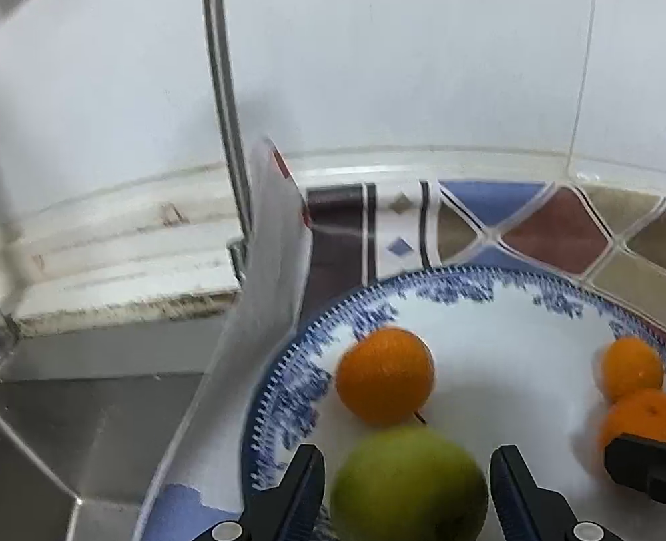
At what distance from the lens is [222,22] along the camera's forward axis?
15.5cm

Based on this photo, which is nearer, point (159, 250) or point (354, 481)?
point (354, 481)

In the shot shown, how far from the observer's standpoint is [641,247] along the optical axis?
25.8cm

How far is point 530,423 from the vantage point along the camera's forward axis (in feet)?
0.495

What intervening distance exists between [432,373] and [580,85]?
24.0 cm

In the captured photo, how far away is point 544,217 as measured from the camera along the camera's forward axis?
263mm

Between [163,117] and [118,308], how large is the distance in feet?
0.464

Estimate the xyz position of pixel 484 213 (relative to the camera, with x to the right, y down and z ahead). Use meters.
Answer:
(0.102, -0.042, 0.268)

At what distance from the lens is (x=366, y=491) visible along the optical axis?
8.7cm

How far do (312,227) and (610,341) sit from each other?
20.0 cm

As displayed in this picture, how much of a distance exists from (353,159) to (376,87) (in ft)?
0.180

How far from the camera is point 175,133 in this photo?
277 mm

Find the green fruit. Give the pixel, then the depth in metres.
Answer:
(410, 501), 0.083 metres

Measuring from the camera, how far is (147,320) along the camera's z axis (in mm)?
272

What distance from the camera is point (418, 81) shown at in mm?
252

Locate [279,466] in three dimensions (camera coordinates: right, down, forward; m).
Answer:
(-0.022, 0.072, 0.141)

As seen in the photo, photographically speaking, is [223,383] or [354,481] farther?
[223,383]

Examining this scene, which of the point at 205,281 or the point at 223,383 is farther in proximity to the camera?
the point at 205,281
